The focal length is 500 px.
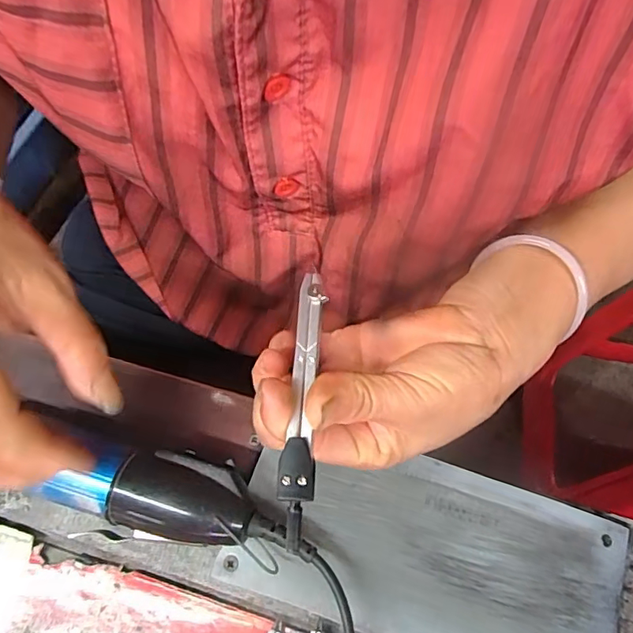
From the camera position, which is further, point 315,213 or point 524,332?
point 315,213

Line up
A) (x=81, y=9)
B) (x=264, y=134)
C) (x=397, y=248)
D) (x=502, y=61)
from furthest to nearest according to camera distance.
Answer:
(x=397, y=248), (x=264, y=134), (x=81, y=9), (x=502, y=61)

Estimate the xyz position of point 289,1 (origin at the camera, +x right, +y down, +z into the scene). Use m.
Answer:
(-0.009, -0.111, 0.189)

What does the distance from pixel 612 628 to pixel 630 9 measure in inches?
10.60

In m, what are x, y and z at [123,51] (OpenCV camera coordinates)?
(-0.077, -0.105, 0.215)

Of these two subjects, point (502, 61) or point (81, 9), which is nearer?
point (502, 61)

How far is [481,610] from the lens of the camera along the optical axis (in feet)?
0.76

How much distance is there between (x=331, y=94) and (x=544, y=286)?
14.2 centimetres

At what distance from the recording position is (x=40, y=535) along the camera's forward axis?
0.27m

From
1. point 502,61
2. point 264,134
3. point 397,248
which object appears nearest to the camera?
point 502,61

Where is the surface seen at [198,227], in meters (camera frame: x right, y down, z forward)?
(-0.067, -0.049, 0.294)

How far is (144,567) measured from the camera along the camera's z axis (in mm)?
258

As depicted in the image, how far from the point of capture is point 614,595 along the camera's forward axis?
23.2cm

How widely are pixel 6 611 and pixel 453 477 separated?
0.797 feet

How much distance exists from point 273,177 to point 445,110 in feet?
0.31

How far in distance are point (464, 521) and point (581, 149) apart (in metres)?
0.19

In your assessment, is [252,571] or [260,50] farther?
[252,571]

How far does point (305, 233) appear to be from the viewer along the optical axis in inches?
12.09

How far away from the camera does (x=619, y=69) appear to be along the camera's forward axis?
0.644 feet

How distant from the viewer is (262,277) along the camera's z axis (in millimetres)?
331

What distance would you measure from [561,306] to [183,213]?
208mm

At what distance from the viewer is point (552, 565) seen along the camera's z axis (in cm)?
23.8

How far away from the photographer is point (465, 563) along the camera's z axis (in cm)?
24.2
